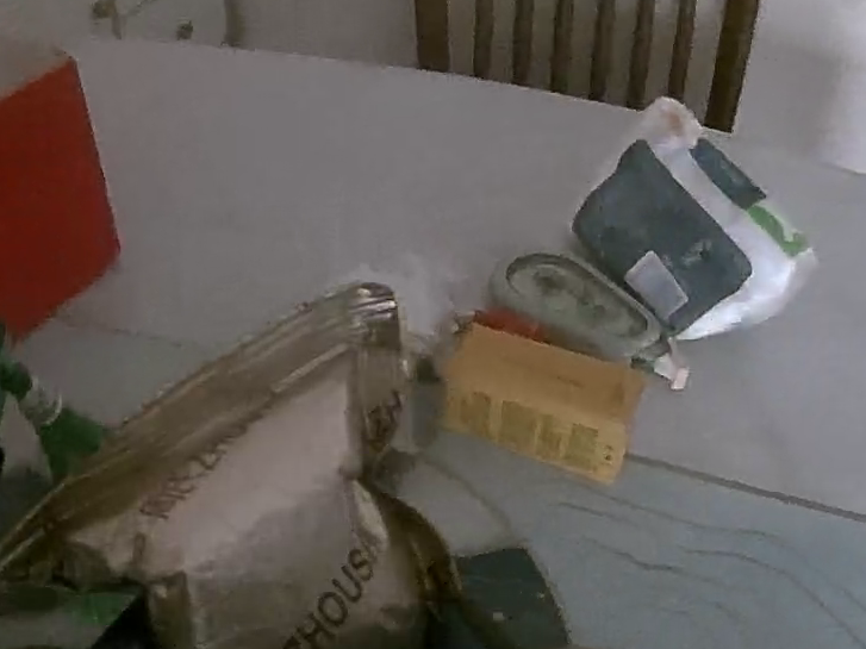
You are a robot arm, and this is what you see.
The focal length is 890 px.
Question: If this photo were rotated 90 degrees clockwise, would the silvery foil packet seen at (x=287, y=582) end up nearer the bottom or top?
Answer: top

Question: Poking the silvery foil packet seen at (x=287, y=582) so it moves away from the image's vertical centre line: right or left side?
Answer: right

